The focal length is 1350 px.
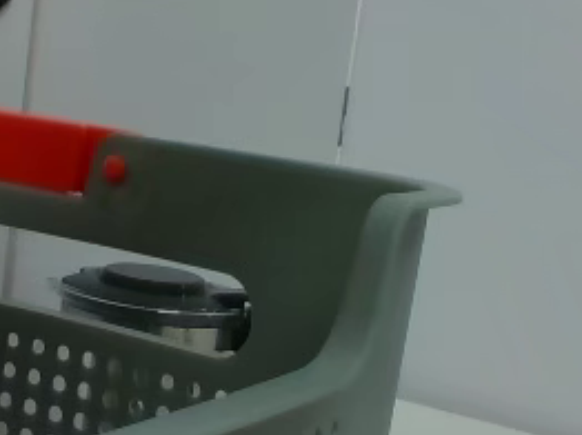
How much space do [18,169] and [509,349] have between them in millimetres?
554

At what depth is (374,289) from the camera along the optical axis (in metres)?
0.295

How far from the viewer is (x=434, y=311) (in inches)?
37.61

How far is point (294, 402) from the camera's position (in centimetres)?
25.8

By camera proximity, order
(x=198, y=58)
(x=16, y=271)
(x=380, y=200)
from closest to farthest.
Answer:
(x=380, y=200) → (x=16, y=271) → (x=198, y=58)

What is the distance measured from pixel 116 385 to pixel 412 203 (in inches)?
6.15

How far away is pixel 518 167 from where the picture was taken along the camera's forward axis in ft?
3.034

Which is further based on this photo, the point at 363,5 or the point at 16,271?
the point at 363,5

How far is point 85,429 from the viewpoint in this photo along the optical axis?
43.0 centimetres

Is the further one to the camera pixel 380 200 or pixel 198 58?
pixel 198 58

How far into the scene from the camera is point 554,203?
914 millimetres

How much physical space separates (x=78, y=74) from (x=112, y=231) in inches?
9.89

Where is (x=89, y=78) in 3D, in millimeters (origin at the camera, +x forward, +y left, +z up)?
(669, 100, 69)

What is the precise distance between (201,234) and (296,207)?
0.116 feet

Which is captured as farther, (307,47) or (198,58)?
(307,47)

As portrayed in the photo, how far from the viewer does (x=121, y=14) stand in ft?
2.250

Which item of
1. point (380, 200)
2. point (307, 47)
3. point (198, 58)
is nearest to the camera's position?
point (380, 200)

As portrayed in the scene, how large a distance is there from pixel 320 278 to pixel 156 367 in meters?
0.067

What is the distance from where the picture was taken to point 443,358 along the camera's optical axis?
953mm

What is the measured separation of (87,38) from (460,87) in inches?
13.88

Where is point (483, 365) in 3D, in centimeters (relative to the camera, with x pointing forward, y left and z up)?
(94.0, -13.1, -10.1)

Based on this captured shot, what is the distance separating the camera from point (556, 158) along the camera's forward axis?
0.913 meters

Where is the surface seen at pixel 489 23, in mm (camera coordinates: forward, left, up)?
(930, -133, 131)
